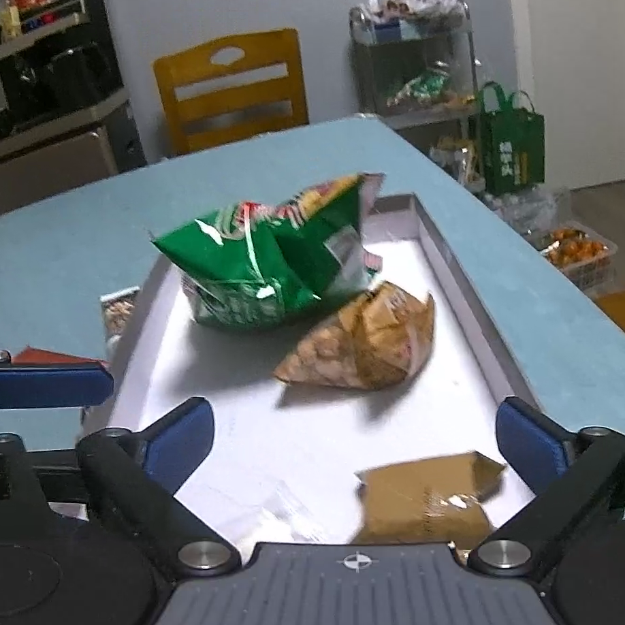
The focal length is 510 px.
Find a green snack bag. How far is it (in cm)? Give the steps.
Position in the image: (261, 266)
Edge pixels: (267, 205), (295, 316)
Size in the image = sqrt((295 - 267)^2 + (316 - 205)^2) = 114 px
Actual size: about 6.3 cm
Distance = focal length * actual size / size in the image = 510 * 6.3 / 114 = 28.2 cm
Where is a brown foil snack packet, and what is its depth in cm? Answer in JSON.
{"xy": [378, 340], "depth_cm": 22.7}
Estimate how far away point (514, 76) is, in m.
1.727
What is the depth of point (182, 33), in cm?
142.0
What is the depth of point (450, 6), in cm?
129.8
